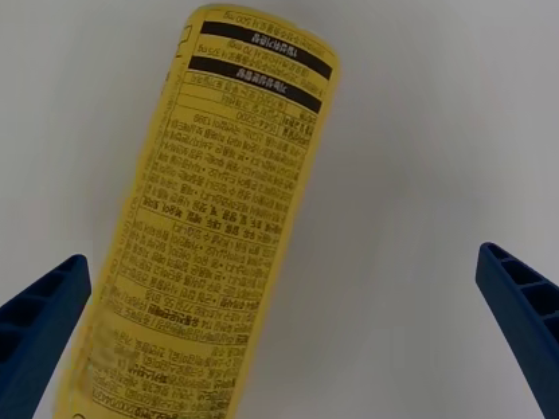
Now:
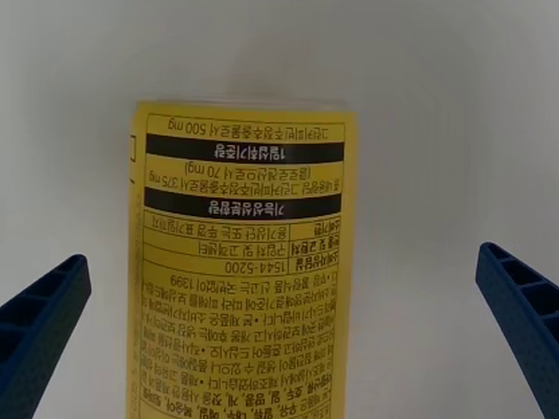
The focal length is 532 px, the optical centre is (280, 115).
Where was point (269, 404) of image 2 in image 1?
[238, 223]
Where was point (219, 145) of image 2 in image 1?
[256, 34]
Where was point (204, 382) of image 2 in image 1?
[198, 193]
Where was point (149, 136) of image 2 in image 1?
[206, 22]
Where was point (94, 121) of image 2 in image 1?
[135, 39]
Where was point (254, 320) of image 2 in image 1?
[245, 158]
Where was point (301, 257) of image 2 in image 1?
[287, 128]
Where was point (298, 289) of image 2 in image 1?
[280, 149]
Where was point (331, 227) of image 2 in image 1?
[310, 120]
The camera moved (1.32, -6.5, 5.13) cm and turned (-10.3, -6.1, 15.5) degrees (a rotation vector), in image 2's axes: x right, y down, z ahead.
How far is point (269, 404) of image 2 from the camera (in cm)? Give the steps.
Match in image 1: (238, 223)
Lens distortion: small
Corrected for the turn = (238, 223) rotated by (10.3, 6.1, -15.5) degrees = (311, 126)
Disparity in y = 126 − 404 = -278 px
Pixels from centre = 126 − 115 = 11 px
Depth = (focal length × move down − pixels from centre × move ahead) ÷ disparity = (532 × (-6.5) − 11 × 5.13) ÷ (-278) = (-3458 − 56.43) ÷ (-278) = -3514.43 ÷ (-278) = 12.6 cm
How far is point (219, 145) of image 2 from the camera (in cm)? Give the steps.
Match in image 1: (256, 34)
Lens distortion: small
Corrected for the turn = (256, 34) rotated by (10.3, 6.1, -15.5) degrees = (277, -64)
Disparity in y = -64 − 145 = -209 px
Pixels from centre = -64 − 115 = -179 px
Depth = (focal length × move down − pixels from centre × move ahead) ÷ disparity = (532 × (-6.5) − (-179) × 5.13) ÷ (-209) = (-3458 − (-918.27)) ÷ (-209) = -2539.73 ÷ (-209) = 12.2 cm
